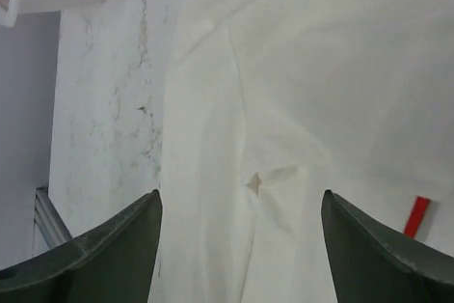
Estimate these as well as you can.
Query: Would the test x < width / 2 evaluate to true for the cloth at (358,52)?
Result: no
Query: Suppose the red strip at (417,213) moved straight down the image without any sideways drift. Would it end up in the right half of the frame?
Result: yes
